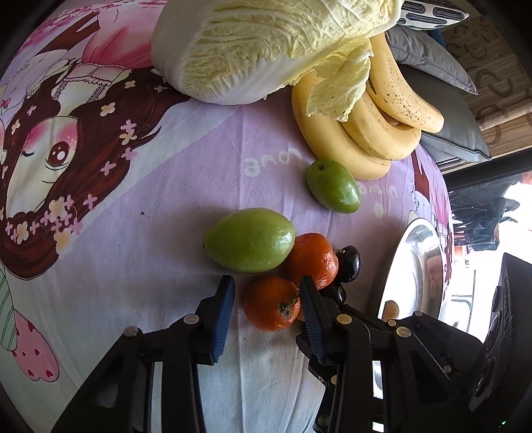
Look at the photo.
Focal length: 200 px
To reach the cartoon-print cloth at (119, 170), the cabbage would have to move horizontally in the image, toward the left.
The cartoon-print cloth at (119, 170) sits, compared with the green fruit at (253, 239), to the left in the photo.
In this shot, the vertical image direction of the green fruit at (253, 239) with respect to the cabbage is down.
The vertical direction in the picture that takes the cartoon-print cloth at (119, 170) to the green fruit at (253, 239) is down.
